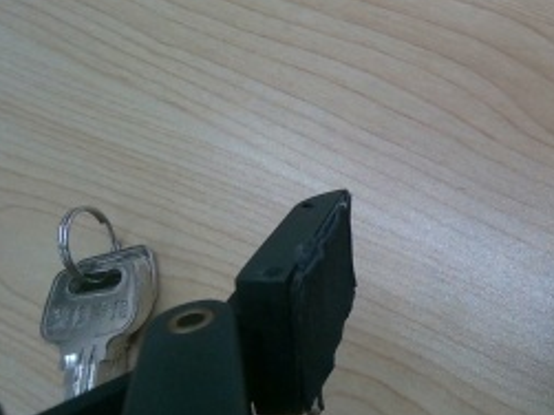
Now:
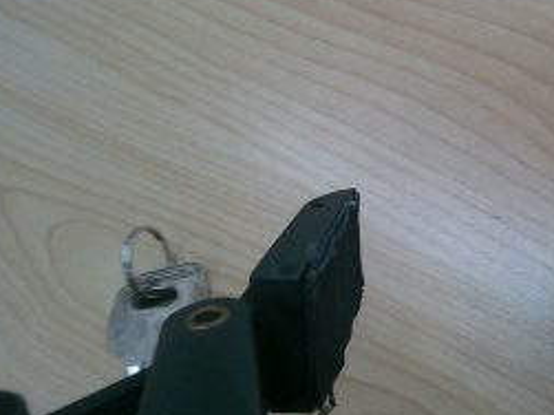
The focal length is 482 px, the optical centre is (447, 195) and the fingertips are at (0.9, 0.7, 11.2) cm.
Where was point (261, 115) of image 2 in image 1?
[215, 94]
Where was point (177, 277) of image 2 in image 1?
[123, 260]
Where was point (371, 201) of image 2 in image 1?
[333, 178]
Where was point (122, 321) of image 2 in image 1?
[58, 307]
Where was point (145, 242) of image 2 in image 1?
[86, 225]
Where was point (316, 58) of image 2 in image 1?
[273, 36]
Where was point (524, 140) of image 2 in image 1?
[488, 112]
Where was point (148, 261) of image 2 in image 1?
[90, 245]
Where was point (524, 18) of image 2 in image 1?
out of view
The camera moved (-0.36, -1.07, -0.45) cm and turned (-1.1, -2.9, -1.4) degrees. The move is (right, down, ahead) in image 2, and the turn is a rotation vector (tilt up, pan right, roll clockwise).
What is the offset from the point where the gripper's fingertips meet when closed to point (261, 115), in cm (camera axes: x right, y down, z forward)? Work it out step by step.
Match in image 1: (215, 94)
Lens distortion: small
With the camera's turn undone = (215, 94) rotated by (1.1, 2.9, 1.4) degrees = (246, 81)
Parallax in y = 81 - 115 = -34 px
Pixels from centre = 81 - 195 = -114 px
Depth = (focal length * move down - pixels from centre * move ahead) / parallax = (482 * (-1.07) - (-114) * (-0.45)) / (-34) = (-515.74 - 51.3) / (-34) = -567.04 / (-34) = 16.7 cm
Right of the camera = (x - centre x) * depth / focal length = (261 - 447) * 16.7 / 482 = -6.4 cm
Down from the camera = (y - centre y) * depth / focal length = (115 - 195) * 16.7 / 482 = -2.8 cm
From the fingertips = (right, down, depth) - fingertips = (-6.4, -2.8, 16.7) - (0.9, 0.7, 11.2) = (-7.3, -3.5, 5.5) cm
Between the fingers? no
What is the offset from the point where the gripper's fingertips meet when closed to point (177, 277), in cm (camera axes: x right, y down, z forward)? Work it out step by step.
Match in image 1: (123, 260)
Lens distortion: small
With the camera's turn undone = (123, 260) rotated by (1.1, 2.9, 1.4) degrees = (157, 241)
Parallax in y = 241 - 277 = -36 px
Pixels from centre = 241 - 195 = 46 px
Depth = (focal length * move down - pixels from centre * move ahead) / parallax = (482 * (-1.07) - 46 * (-0.45)) / (-36) = (-515.74 - (-20.7)) / (-36) = -495.04 / (-36) = 13.8 cm
Right of the camera = (x - centre x) * depth / focal length = (177 - 447) * 13.8 / 482 = -7.7 cm
Down from the camera = (y - centre y) * depth / focal length = (277 - 195) * 13.8 / 482 = 2.3 cm
From the fingertips = (right, down, depth) - fingertips = (-7.7, 2.3, 13.8) - (0.9, 0.7, 11.2) = (-8.6, 1.6, 2.6) cm
Between the fingers? no
